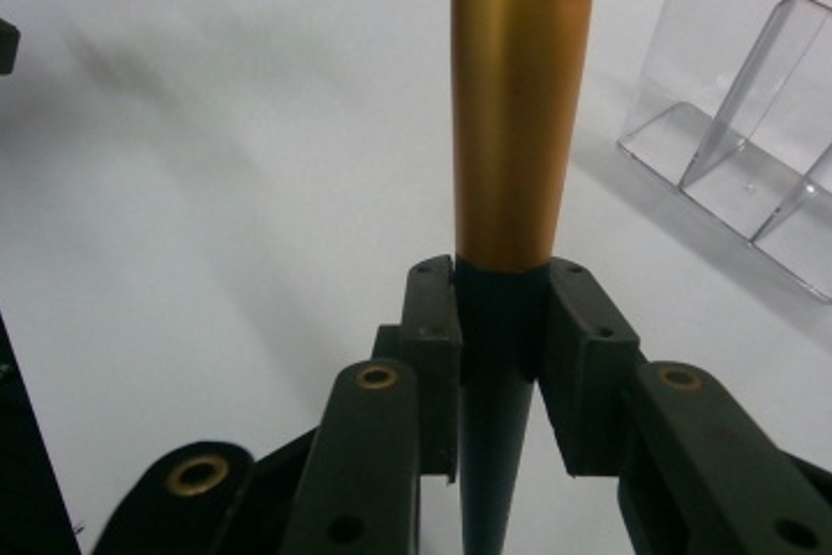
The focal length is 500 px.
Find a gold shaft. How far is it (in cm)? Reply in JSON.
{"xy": [518, 38], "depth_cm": 6.5}
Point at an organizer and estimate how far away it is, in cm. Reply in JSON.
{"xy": [780, 123], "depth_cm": 18.8}
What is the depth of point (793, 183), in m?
0.198
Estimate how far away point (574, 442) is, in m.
0.078
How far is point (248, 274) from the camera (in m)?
0.232
